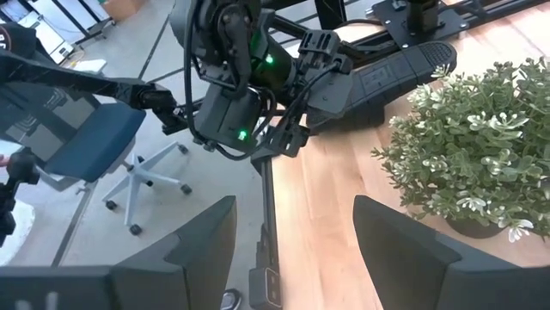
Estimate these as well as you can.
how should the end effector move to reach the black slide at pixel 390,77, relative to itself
right: 18.7 cm, up: 1.7 cm, forward: 38.3 cm

